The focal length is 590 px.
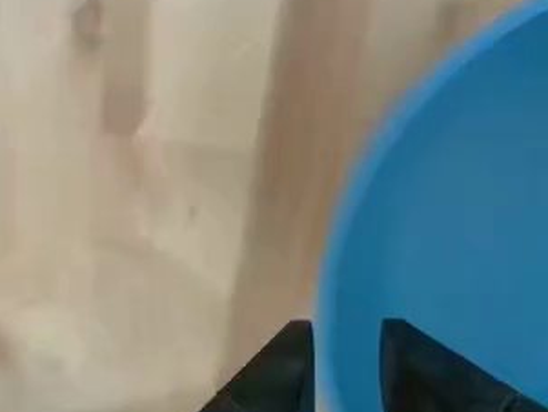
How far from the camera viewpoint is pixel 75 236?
0.184 metres

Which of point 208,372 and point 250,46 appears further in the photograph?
point 208,372

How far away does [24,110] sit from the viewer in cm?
17.5

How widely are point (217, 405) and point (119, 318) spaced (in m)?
0.131

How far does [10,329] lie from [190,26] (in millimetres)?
110

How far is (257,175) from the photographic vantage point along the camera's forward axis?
18.6cm

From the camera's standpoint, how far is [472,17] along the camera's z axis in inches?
7.17

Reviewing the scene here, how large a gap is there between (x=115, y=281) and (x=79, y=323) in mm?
19

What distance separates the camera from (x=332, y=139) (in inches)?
7.33

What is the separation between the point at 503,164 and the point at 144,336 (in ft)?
0.409

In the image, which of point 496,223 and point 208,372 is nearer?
point 496,223

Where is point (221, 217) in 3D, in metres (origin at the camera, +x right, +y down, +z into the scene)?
(-0.017, 0.004, 0.188)

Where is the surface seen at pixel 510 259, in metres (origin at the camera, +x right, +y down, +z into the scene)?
(0.073, 0.017, 0.178)

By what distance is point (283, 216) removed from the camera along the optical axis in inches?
7.49

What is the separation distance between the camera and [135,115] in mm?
179

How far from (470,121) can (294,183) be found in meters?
0.057

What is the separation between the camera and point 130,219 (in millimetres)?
185

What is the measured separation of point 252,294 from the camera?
19.5 centimetres

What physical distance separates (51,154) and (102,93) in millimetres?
24

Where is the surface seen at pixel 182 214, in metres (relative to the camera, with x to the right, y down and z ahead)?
(-0.028, 0.003, 0.187)
